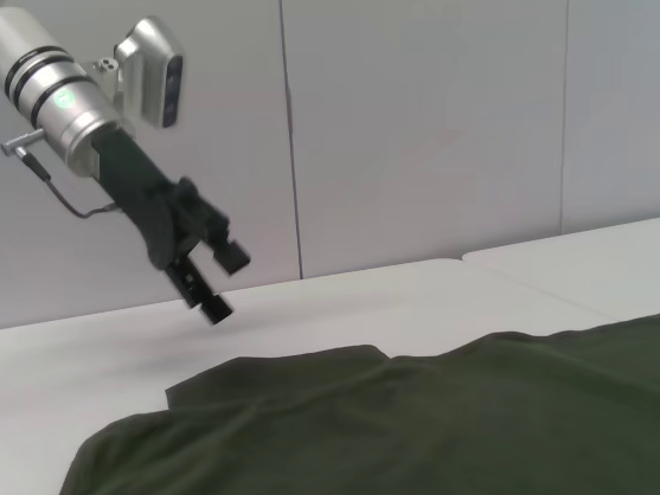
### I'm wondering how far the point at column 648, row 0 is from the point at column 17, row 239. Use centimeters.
83.4cm.

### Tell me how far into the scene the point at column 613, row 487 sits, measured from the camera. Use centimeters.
39.4cm.

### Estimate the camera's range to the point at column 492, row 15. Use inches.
34.7in.

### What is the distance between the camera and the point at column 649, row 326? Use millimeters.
636mm.

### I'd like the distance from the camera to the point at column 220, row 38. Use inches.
30.2in.

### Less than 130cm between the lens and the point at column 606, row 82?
Yes.

